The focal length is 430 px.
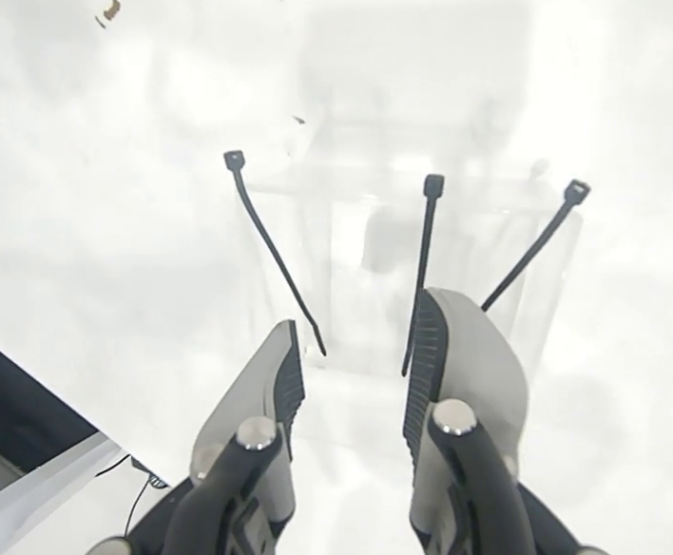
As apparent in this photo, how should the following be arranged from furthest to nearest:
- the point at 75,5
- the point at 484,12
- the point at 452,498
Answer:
the point at 75,5 → the point at 484,12 → the point at 452,498

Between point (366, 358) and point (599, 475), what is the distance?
0.111 metres

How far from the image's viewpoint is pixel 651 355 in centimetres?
14.6

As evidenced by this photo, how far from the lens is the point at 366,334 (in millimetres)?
178

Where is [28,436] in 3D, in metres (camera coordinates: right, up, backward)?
(-0.415, -0.219, -0.564)

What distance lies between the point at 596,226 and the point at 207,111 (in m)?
0.142

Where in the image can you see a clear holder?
(546, 308)

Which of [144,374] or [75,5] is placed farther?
[144,374]

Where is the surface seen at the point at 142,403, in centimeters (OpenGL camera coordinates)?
(-11.0, -7.4, -23.8)

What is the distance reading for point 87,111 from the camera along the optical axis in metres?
0.180

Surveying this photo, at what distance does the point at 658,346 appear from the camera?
0.144 m

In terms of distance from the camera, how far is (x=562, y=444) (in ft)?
0.553

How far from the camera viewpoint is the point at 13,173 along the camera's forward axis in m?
0.203

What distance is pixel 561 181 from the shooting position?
0.449ft

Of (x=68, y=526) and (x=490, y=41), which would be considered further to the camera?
(x=68, y=526)

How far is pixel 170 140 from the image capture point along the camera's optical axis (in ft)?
0.569

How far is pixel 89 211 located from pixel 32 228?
38 mm

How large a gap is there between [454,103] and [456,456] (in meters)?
0.109
